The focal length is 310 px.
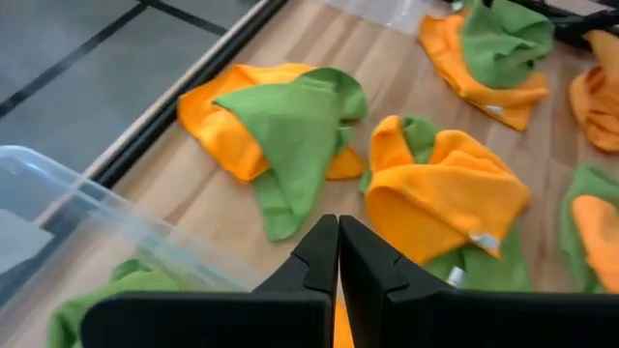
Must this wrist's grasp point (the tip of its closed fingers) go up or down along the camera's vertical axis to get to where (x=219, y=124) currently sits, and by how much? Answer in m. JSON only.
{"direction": "up", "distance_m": 0.084}

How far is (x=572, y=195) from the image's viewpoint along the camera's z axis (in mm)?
402

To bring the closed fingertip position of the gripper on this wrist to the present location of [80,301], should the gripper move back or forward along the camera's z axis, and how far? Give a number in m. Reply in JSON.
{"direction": "forward", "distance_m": 0.130}

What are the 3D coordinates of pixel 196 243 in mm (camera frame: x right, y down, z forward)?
(-130, 75, 353)

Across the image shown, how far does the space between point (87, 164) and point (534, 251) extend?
157.2cm

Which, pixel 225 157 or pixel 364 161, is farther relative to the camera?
pixel 364 161

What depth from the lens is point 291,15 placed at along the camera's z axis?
56.5cm

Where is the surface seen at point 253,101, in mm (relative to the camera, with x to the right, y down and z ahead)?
(-72, -94, 389)

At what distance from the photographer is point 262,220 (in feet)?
1.221

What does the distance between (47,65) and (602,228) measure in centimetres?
219.3

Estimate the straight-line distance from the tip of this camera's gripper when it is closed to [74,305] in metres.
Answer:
0.239

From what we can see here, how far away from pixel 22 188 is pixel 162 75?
56.00 inches

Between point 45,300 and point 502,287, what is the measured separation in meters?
0.485

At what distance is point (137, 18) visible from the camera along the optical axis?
181.9 cm

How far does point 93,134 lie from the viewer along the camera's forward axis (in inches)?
55.68

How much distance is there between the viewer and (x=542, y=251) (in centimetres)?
38.3

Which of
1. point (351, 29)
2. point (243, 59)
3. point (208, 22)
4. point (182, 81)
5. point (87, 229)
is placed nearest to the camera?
point (87, 229)

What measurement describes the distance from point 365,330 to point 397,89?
1.567 ft

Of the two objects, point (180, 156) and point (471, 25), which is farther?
point (471, 25)

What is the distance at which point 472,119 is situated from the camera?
1.579 ft

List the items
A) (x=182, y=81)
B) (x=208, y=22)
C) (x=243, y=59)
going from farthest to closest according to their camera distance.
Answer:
(x=208, y=22) > (x=243, y=59) > (x=182, y=81)

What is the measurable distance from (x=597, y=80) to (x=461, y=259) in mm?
421

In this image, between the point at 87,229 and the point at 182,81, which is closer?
the point at 87,229

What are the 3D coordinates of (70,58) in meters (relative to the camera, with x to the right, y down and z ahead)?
(-1.273, -0.623, 1.632)

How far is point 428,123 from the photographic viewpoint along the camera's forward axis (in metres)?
0.406

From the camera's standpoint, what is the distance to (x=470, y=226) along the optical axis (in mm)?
340

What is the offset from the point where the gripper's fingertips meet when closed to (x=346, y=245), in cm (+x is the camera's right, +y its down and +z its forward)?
(-0.1, -0.1, -2.6)
